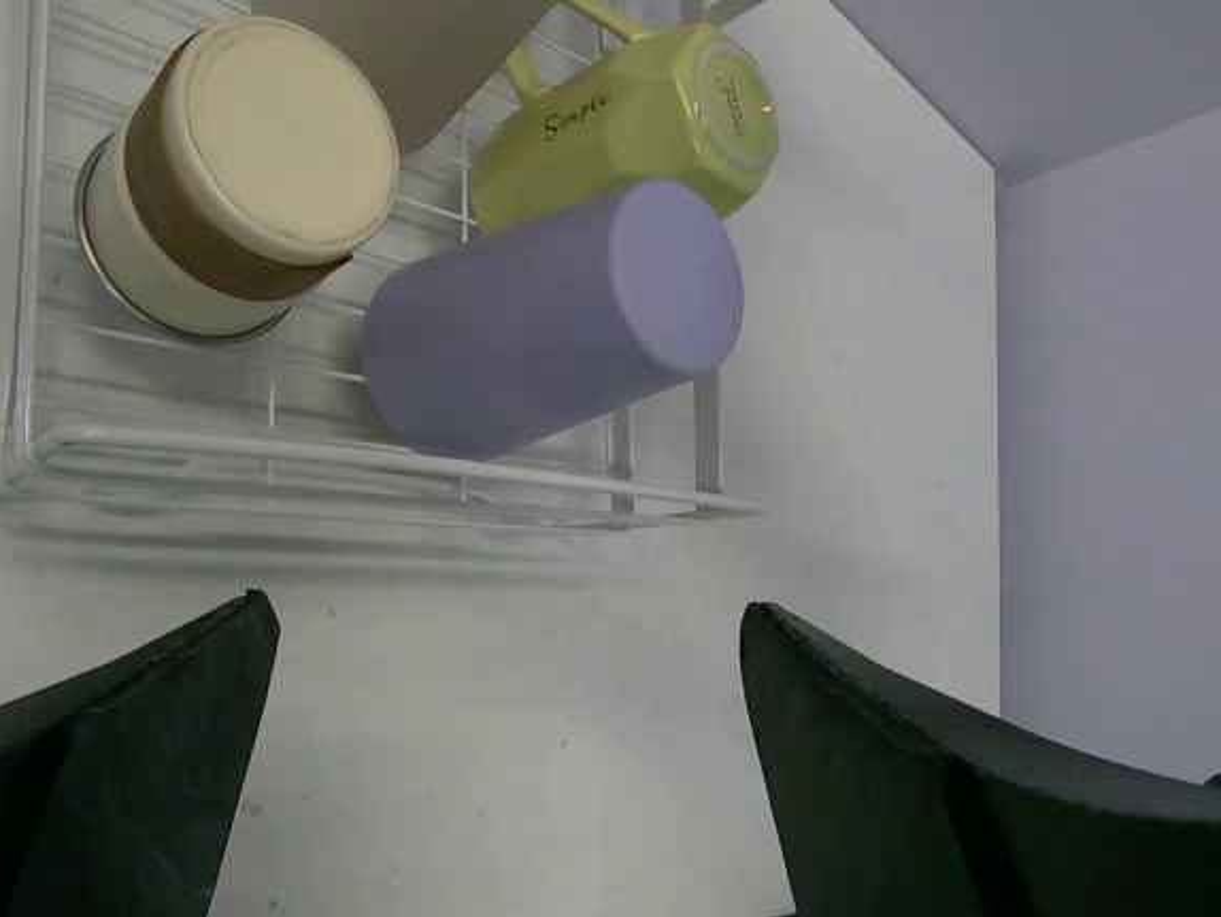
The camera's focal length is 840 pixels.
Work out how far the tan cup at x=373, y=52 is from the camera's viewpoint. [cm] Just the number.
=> 28.5
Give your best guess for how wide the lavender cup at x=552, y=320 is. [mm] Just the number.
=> 67
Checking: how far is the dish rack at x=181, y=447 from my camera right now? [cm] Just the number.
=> 19.2
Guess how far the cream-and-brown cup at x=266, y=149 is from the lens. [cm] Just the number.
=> 21.6
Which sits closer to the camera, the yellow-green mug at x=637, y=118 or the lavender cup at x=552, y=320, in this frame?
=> lavender cup
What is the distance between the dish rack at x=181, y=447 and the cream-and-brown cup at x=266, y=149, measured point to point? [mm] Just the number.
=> 84
